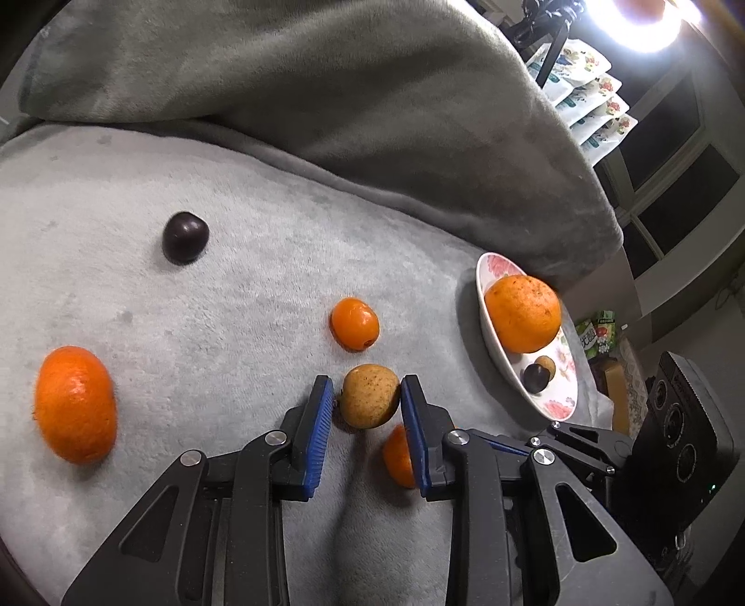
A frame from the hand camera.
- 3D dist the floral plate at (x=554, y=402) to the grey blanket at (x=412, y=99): 29.0 centimeters.
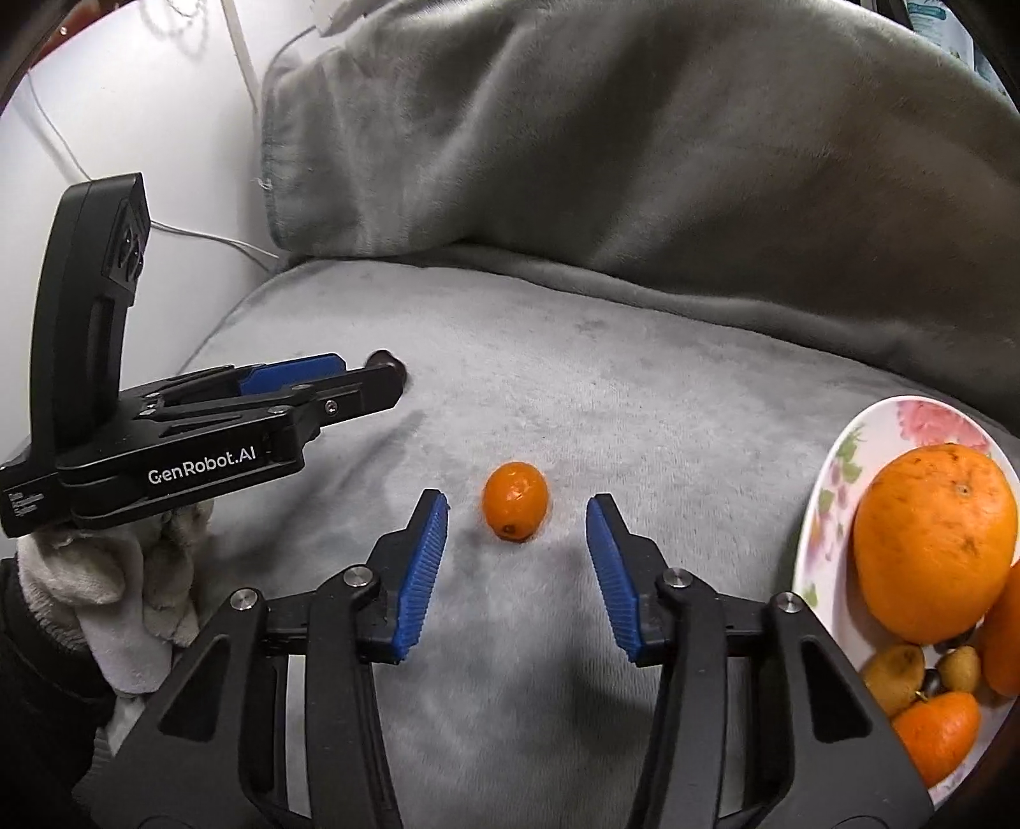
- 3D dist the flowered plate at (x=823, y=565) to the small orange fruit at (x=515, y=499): 10.9 centimeters.
